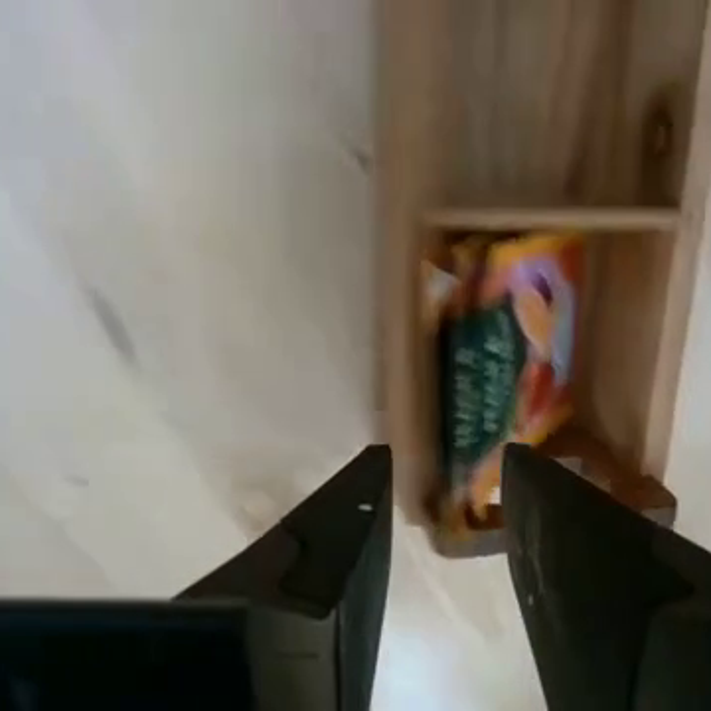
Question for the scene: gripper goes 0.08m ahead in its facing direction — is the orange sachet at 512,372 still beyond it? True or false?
false
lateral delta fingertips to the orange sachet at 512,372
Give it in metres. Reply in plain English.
0.018m right, more or less.
